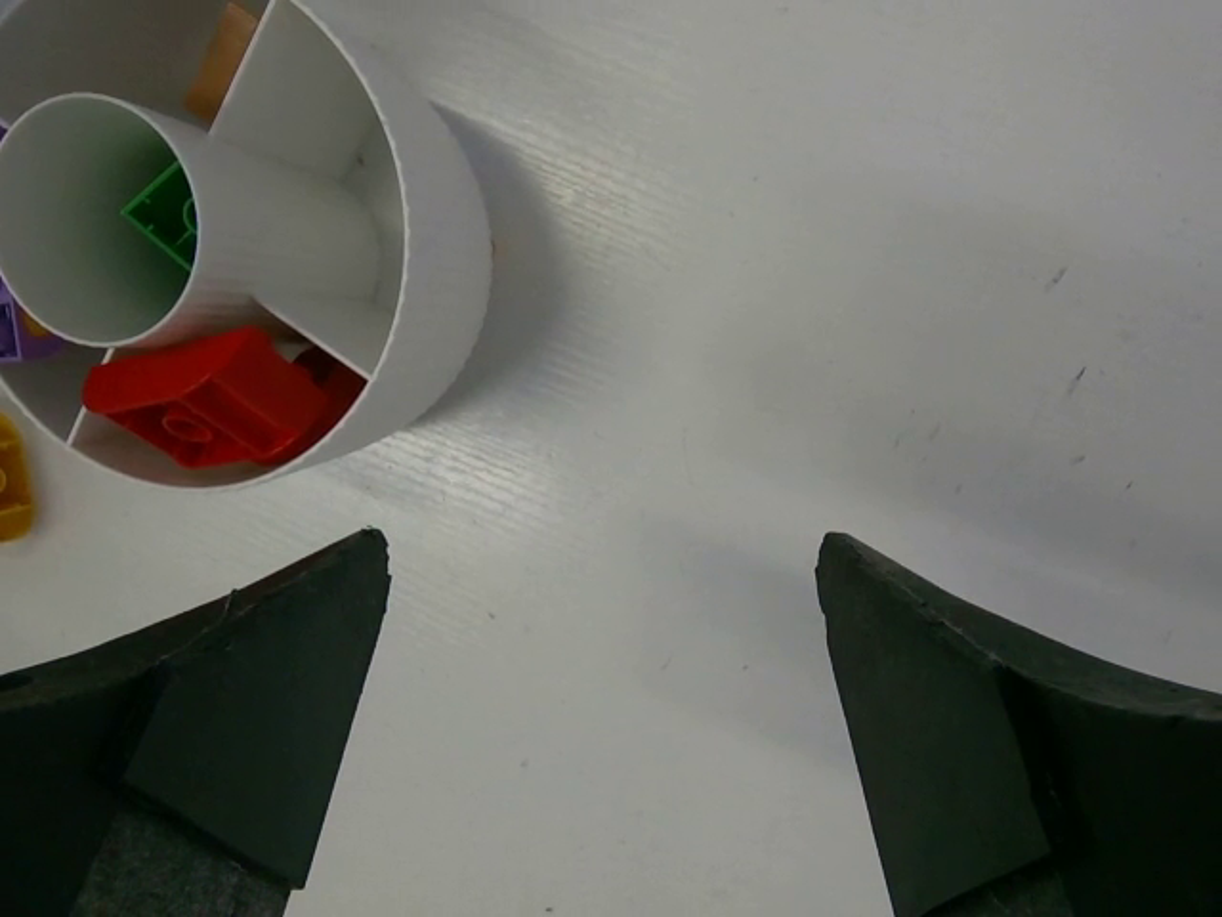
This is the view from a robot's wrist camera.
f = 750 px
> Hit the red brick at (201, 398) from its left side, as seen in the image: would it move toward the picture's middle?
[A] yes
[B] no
A
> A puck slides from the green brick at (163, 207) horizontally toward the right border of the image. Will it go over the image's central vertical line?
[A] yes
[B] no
A
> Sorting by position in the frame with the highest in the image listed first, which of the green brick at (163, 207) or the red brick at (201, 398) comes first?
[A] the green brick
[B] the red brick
A
